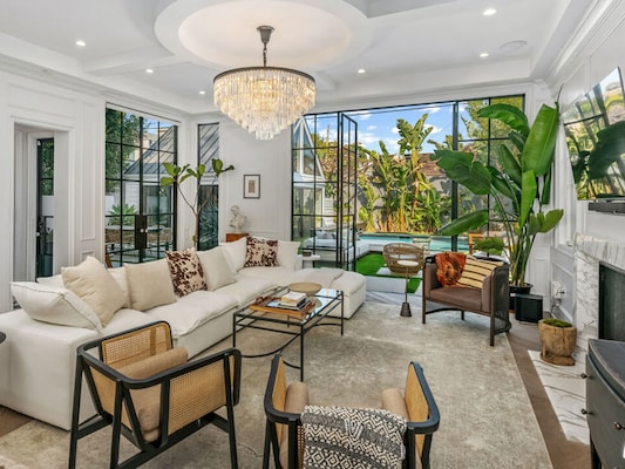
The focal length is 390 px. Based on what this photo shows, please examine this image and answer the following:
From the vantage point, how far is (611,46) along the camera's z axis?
312 cm

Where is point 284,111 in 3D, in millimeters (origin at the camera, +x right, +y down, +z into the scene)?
(-255, -1100, 3451)

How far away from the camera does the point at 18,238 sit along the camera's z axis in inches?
210

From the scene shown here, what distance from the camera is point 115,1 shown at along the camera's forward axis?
337cm

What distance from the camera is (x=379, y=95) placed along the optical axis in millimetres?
5735

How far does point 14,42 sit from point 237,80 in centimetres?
281

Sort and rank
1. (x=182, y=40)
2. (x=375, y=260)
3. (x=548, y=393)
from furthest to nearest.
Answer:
1. (x=375, y=260)
2. (x=182, y=40)
3. (x=548, y=393)

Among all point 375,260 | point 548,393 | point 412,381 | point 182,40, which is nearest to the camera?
point 412,381

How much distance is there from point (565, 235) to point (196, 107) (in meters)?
5.99

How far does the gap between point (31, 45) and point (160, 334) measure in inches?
157

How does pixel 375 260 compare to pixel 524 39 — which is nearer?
pixel 524 39

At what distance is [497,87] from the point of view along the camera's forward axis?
535 centimetres

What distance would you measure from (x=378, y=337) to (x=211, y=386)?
245 centimetres

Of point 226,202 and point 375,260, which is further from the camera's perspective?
point 375,260

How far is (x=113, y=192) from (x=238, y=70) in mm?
3659

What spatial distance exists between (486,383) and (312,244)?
3905mm

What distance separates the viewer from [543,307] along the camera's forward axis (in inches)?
203

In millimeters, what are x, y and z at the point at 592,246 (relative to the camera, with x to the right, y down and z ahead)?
(2361, 104, 3322)

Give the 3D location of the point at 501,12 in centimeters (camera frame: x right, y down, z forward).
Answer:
(177, -209, 368)

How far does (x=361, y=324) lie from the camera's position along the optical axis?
14.6 feet

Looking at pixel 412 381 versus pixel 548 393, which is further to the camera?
pixel 548 393

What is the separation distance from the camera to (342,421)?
1.22m

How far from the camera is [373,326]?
438 cm
